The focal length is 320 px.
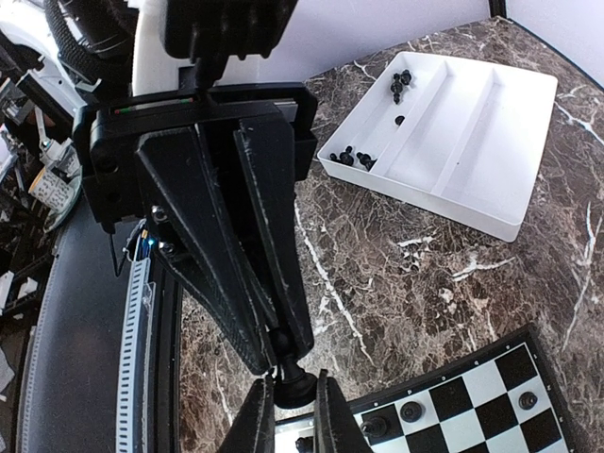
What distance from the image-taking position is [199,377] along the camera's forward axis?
0.354 metres

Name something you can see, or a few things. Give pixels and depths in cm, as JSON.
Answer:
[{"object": "white two-compartment tray", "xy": [472, 160], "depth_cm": 35.1}]

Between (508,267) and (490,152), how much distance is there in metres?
0.154

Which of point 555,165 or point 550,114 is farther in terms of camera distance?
point 550,114

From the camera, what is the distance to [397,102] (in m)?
0.457

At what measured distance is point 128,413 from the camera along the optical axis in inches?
14.21

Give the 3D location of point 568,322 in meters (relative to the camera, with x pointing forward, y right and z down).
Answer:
(0.217, 0.257, 0.089)

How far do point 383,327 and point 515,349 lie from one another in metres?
0.131

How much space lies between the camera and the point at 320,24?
1.809 feet

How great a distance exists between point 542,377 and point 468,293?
0.363 ft

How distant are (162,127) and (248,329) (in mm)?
67

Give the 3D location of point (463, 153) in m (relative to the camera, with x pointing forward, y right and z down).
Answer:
(0.362, 0.215, -0.093)

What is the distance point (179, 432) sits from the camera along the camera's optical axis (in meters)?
0.322

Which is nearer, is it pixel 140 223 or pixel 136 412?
pixel 136 412

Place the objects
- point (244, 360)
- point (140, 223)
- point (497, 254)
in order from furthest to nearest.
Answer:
point (140, 223) → point (497, 254) → point (244, 360)

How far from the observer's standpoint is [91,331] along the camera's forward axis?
482mm

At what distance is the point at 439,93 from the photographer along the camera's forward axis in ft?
1.419

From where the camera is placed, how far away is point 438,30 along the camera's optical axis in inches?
21.74
